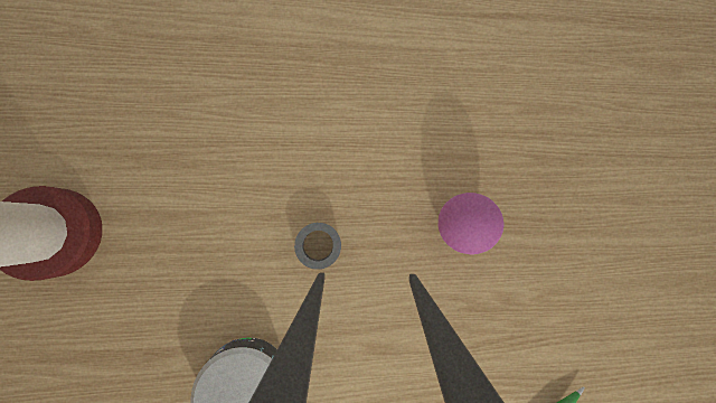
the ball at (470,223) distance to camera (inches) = 11.4
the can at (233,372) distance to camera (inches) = 11.0
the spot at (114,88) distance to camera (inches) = 12.7
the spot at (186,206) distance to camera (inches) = 12.7
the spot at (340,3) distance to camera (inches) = 14.3
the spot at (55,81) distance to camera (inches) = 12.5
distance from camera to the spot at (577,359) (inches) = 14.0
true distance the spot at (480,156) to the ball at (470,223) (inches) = 4.5
